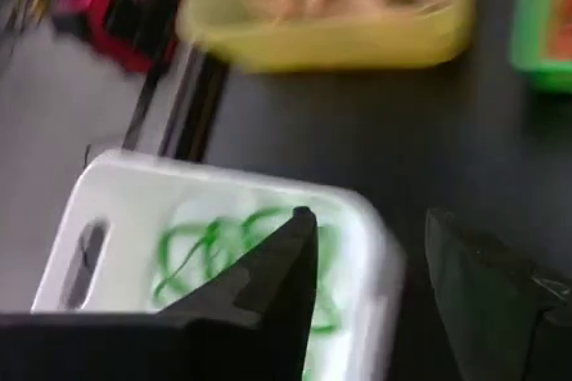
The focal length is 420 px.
Q1. Looking at this frame, should the TCP go left to align with the white basket at pixel (216, 259)?
A1. yep

